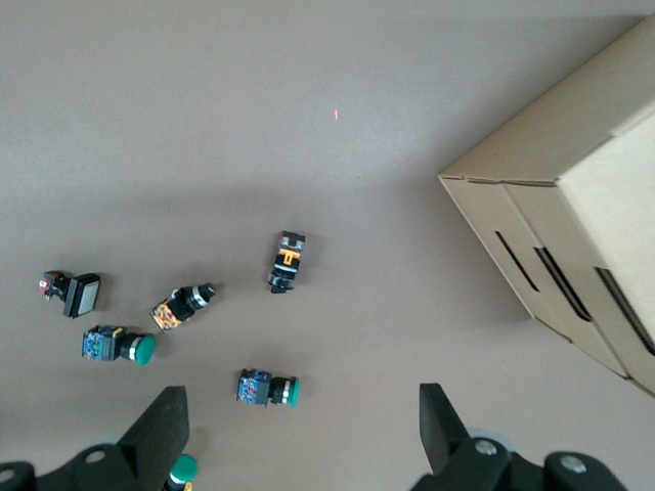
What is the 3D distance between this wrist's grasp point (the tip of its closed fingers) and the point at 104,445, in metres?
0.076

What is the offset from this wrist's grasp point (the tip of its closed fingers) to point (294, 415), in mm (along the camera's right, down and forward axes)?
(-39, 177, 389)

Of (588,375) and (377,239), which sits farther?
(588,375)

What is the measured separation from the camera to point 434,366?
0.549 metres

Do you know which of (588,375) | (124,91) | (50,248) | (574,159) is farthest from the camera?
(588,375)

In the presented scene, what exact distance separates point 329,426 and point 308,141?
15.38 inches

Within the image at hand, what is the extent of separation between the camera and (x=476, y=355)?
1.802 ft

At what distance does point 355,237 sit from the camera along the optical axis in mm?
509

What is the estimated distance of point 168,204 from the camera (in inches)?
19.24

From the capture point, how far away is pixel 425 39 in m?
0.467

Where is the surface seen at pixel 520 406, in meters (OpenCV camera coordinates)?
(0.276, 0.231, 0.569)

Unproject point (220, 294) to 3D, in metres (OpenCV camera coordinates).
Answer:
(-0.142, 0.061, 0.514)

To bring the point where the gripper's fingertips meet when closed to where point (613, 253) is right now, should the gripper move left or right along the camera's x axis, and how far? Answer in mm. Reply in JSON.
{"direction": "right", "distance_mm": 199}

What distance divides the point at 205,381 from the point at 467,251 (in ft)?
1.287

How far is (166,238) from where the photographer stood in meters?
0.497

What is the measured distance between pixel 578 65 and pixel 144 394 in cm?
70.1

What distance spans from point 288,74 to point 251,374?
1.255ft

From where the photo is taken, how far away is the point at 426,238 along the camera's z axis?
0.514 metres

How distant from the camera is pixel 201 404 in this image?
54.3 centimetres

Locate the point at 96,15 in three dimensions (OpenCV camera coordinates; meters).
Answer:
(-0.265, -0.263, 0.445)

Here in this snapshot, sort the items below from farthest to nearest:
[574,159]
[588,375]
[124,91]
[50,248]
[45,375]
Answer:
[588,375] → [45,375] → [50,248] → [124,91] → [574,159]

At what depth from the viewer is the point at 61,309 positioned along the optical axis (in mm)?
507

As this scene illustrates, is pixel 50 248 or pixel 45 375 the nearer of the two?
pixel 50 248

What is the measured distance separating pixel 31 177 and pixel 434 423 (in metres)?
0.545

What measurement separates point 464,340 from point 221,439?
1.202 feet

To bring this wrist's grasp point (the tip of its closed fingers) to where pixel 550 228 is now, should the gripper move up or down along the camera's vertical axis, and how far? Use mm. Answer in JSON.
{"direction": "up", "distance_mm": 74}

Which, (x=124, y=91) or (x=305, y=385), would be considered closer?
(x=124, y=91)
